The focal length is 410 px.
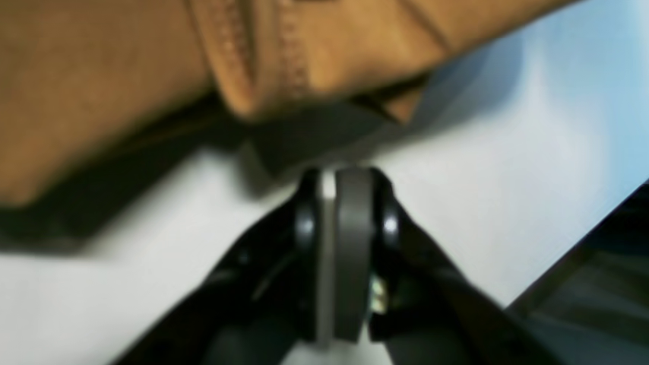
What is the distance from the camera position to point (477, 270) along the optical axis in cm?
19.2

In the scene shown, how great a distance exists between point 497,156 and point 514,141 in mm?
17

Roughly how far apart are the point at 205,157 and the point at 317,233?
3.6 centimetres

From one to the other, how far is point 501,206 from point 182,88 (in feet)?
0.561

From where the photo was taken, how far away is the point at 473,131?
0.182 meters

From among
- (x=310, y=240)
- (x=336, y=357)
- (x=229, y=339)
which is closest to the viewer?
(x=229, y=339)

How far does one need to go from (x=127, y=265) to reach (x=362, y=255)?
0.181 ft

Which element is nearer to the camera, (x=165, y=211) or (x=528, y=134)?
(x=165, y=211)

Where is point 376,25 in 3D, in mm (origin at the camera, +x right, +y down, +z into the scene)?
(11, -33, 91)

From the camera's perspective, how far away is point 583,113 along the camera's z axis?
0.248m

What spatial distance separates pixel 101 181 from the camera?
9.3 centimetres

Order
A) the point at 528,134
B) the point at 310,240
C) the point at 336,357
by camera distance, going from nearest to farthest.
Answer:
the point at 310,240 → the point at 336,357 → the point at 528,134

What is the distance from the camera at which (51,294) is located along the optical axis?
0.289 ft

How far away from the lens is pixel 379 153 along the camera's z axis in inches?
5.84

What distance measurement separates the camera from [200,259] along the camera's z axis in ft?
0.355

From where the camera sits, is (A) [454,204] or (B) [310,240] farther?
(A) [454,204]

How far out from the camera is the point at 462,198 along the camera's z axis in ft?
0.595

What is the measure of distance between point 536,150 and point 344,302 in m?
0.168

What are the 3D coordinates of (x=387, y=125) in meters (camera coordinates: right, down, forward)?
(0.023, -0.020, 0.150)

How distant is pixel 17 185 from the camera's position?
61 mm

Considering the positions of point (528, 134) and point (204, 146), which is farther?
point (528, 134)

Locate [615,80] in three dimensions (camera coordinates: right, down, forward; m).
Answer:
(0.195, -0.068, 0.274)

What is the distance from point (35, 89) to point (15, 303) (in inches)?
1.92
